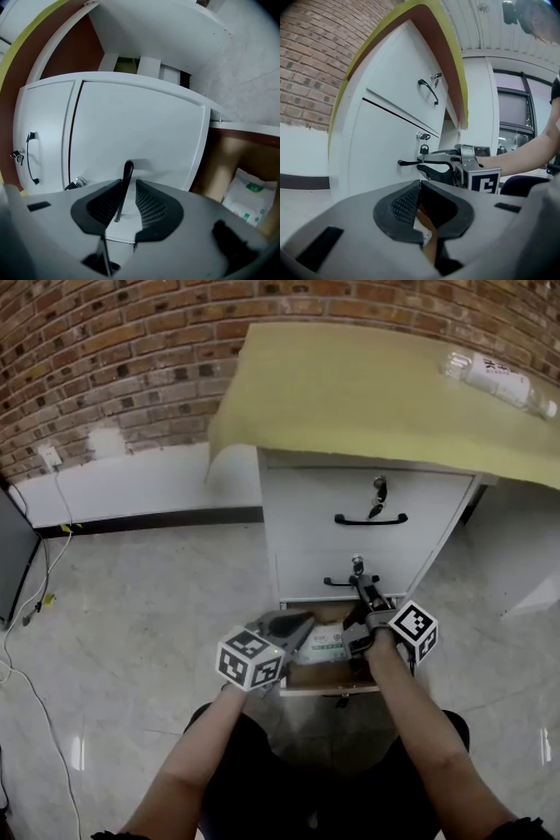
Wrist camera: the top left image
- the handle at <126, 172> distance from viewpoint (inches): 4.3
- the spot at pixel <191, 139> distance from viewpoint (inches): 4.1
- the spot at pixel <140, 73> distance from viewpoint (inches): 18.9
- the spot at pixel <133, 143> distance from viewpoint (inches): 3.9
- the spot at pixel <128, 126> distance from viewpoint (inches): 3.9
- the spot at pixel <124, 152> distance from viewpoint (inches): 4.0
